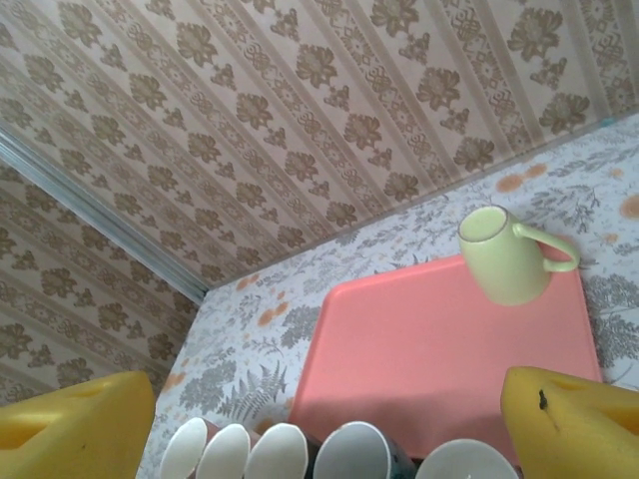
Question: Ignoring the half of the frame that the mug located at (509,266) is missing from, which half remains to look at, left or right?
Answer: right

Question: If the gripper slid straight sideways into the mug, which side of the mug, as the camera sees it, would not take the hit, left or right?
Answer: right

